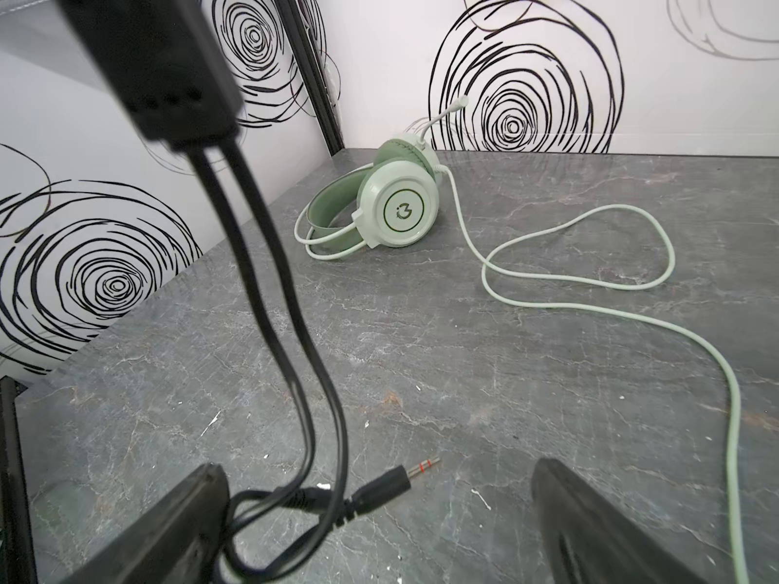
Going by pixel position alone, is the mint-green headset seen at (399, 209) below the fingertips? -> nope
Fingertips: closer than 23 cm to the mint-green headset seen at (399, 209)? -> nope
